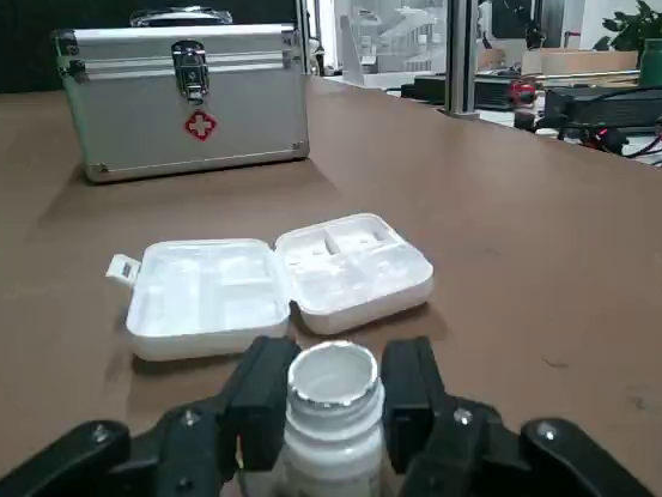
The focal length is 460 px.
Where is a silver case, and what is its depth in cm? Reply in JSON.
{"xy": [129, 101], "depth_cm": 48.0}
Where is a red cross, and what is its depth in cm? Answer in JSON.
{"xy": [199, 125], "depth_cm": 51.3}
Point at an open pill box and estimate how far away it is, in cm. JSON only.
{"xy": [271, 282], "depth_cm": 26.4}
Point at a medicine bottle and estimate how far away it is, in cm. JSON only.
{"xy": [331, 406], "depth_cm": 11.4}
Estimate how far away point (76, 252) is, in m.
0.342
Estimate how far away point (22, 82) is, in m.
1.489
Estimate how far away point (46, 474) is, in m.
0.081
